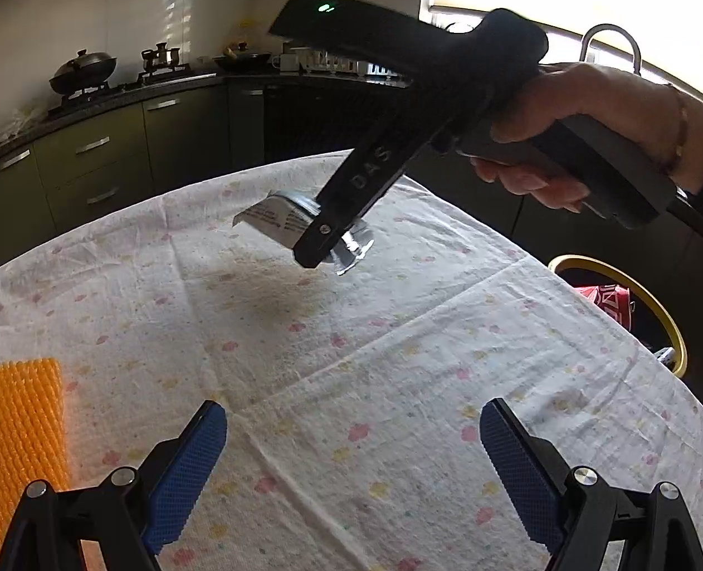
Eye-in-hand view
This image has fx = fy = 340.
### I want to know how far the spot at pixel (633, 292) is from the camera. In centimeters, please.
37.9 cm

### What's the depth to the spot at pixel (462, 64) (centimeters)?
11.2 cm

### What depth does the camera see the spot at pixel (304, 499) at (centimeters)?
12.0 cm

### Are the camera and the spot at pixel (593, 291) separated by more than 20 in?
Nope

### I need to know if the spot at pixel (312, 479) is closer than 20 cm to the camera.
Yep

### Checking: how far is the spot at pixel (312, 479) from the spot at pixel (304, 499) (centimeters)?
1.0 cm

